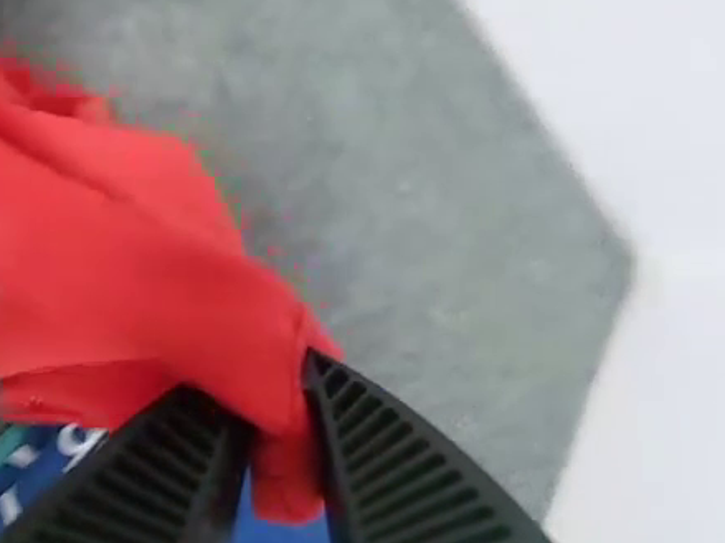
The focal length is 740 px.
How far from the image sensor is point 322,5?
402mm

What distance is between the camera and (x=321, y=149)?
1.334 ft

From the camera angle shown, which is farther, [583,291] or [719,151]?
[583,291]

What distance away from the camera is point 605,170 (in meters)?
0.574

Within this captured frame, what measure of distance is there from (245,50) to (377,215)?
0.411 feet

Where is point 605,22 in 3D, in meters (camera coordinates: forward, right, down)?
(0.453, 0.148, -0.152)

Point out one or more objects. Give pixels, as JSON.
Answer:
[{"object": "blue garment", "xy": [32, 481]}]

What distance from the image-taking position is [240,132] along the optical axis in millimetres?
370

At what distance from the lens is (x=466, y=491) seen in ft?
0.314

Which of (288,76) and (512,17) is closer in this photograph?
(288,76)

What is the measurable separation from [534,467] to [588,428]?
5.6 cm

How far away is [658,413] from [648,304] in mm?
96

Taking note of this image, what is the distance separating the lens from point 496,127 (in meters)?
0.515

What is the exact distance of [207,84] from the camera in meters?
0.355

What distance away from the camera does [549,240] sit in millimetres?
565

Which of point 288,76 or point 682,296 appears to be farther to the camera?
point 682,296

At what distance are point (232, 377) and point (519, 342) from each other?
1.460 feet

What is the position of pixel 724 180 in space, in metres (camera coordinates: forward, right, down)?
(0.530, 0.253, -0.064)
